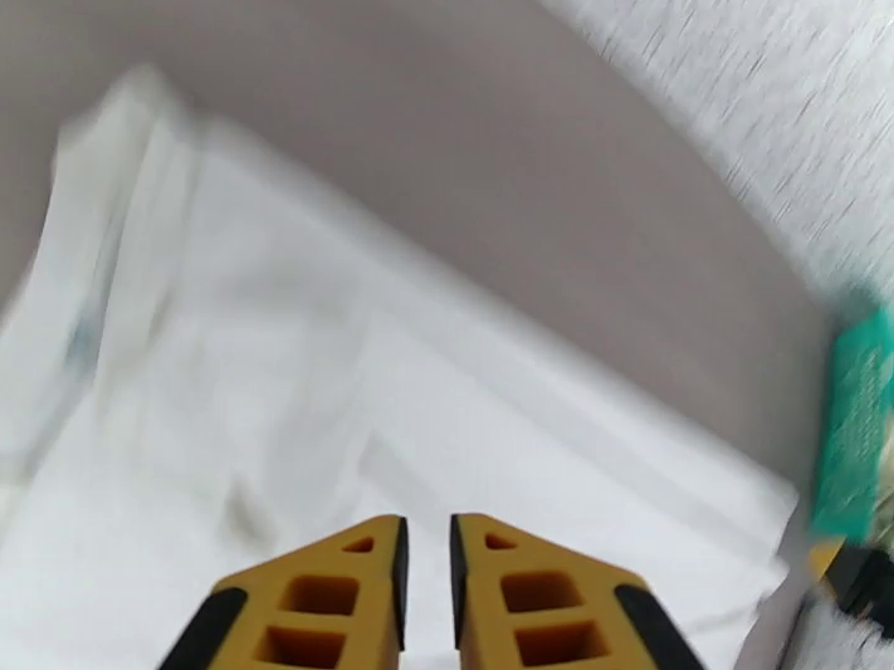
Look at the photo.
<question>What is the fingertip distance to the white cloth at (298, 380)?
A: 274 millimetres B: 159 millimetres C: 93 millimetres</question>
<answer>B</answer>
